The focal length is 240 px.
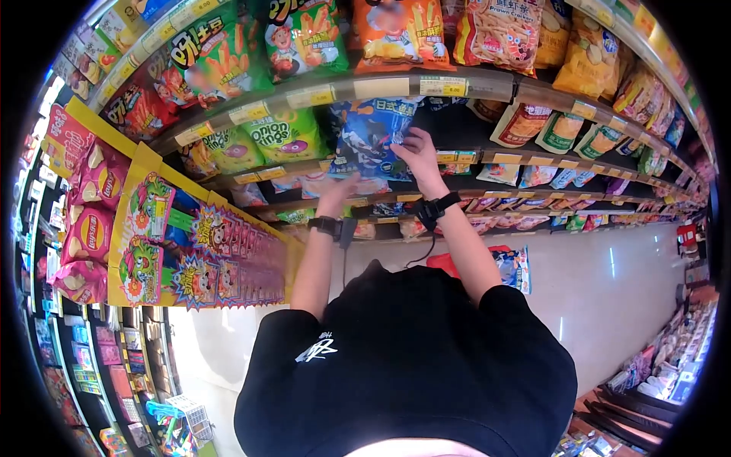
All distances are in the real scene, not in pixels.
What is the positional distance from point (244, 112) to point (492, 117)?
0.602m

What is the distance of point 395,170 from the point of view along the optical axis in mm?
492

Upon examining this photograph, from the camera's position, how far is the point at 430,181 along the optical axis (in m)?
0.425

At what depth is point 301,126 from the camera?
0.424 m

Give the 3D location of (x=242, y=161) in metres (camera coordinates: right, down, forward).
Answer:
(-0.327, -0.184, 0.524)

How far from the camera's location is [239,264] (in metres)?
0.665

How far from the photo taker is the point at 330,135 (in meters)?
0.580

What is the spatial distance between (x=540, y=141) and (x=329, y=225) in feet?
2.040

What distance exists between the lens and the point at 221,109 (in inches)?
13.35

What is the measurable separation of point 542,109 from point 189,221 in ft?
2.964

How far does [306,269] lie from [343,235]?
123 mm

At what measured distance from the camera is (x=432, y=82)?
31.8 cm

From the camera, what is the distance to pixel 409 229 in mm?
1286

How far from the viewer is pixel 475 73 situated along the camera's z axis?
0.295 m

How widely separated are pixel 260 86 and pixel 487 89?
388 millimetres

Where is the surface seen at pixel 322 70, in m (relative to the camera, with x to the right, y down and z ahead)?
(-0.075, -0.261, 0.305)

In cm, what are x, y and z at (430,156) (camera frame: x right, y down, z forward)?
(12.0, -15.0, 43.1)
